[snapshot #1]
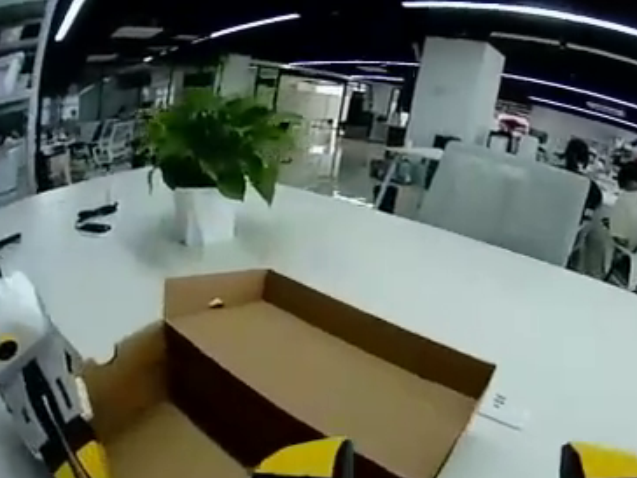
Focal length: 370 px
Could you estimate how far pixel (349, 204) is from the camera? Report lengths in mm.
Around 1162 mm
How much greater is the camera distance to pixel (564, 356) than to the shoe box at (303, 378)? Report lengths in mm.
Around 133 mm
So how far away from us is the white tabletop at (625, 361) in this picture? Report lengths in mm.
Around 401 mm
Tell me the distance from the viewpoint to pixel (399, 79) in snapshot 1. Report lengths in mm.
Around 5207 mm
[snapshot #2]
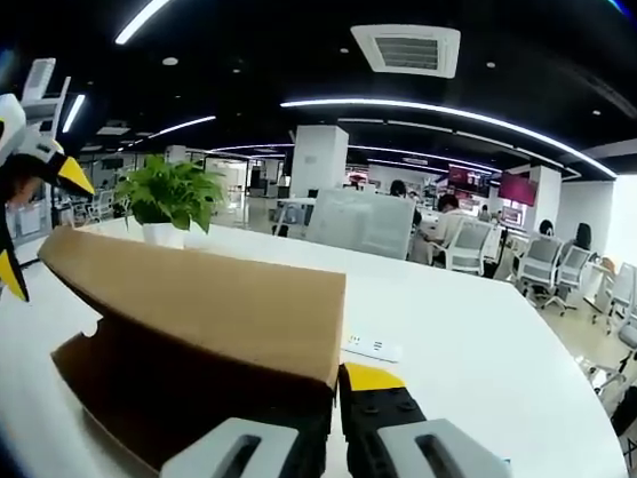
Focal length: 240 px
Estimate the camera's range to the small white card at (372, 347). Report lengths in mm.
Around 372 mm
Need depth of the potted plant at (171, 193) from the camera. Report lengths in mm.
Around 582 mm
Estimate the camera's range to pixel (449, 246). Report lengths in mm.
Around 2027 mm
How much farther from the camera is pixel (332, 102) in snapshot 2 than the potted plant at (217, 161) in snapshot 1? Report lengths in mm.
3061 mm
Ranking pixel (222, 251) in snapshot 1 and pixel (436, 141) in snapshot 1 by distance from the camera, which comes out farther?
Pixel (436, 141) in snapshot 1
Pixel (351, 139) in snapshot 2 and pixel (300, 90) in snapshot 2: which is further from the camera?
Pixel (351, 139) in snapshot 2
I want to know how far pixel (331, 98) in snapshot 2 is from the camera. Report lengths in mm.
Around 3736 mm
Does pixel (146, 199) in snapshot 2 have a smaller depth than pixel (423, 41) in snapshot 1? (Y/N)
Y
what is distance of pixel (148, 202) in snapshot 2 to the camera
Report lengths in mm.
Around 534 mm
